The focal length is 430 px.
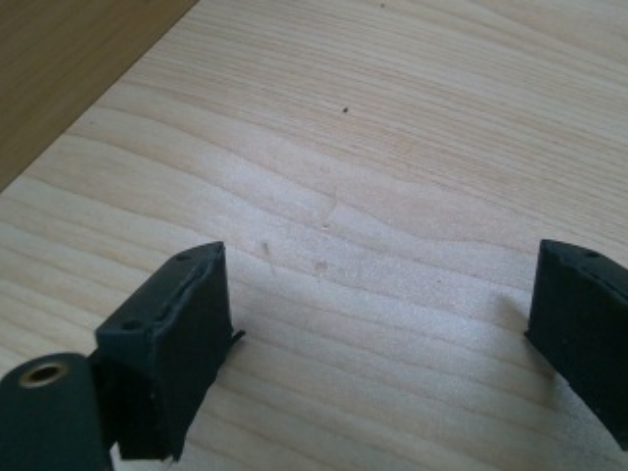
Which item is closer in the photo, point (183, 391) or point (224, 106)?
point (183, 391)

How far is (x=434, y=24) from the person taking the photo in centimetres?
16.0

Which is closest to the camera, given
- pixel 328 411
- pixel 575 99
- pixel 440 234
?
pixel 328 411

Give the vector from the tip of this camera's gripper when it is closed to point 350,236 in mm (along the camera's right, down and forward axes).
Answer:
(-6, -6, 5)

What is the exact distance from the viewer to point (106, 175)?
132mm

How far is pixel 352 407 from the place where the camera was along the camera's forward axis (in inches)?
3.74

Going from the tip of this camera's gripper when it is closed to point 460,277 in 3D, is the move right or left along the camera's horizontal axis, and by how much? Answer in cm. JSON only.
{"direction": "right", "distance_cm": 2.2}

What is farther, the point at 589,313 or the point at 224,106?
the point at 224,106

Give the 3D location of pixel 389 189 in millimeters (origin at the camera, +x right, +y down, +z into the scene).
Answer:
(22, -13, 124)

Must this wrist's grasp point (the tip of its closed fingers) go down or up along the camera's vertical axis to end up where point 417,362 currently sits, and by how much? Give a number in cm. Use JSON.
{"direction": "down", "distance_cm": 2.3}

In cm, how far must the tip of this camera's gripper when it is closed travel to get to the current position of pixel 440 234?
2.0

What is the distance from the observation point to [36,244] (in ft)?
0.397

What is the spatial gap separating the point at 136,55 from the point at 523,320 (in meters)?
0.153

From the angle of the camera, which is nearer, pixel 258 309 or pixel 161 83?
pixel 258 309

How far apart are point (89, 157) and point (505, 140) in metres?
0.130

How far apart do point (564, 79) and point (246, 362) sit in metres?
0.139

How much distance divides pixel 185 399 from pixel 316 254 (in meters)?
0.055

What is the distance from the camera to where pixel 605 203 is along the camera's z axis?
0.117 metres

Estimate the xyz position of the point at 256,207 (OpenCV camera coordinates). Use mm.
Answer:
(-16, -8, 123)

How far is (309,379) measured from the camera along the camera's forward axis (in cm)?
9.9

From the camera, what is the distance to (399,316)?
105 mm

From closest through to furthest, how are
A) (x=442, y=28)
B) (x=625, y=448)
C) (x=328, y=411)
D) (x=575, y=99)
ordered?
(x=625, y=448) → (x=328, y=411) → (x=575, y=99) → (x=442, y=28)

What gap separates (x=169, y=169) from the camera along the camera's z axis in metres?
0.132

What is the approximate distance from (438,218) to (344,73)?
0.065 metres

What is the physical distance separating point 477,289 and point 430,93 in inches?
2.82

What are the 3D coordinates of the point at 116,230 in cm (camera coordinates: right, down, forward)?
(-5.4, -0.1, 12.2)

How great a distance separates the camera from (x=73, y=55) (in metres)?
0.135
